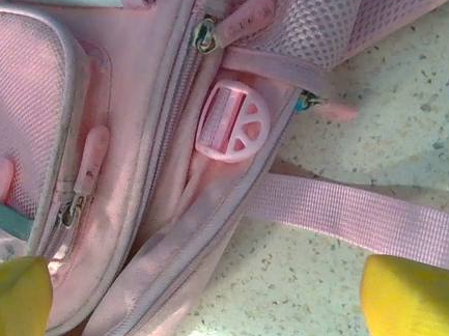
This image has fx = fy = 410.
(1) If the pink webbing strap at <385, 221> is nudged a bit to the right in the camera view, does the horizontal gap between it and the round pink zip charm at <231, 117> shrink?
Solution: no
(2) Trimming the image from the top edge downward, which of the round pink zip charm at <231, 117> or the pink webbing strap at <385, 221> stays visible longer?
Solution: the pink webbing strap
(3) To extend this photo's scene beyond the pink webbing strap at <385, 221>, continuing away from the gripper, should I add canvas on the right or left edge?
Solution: right
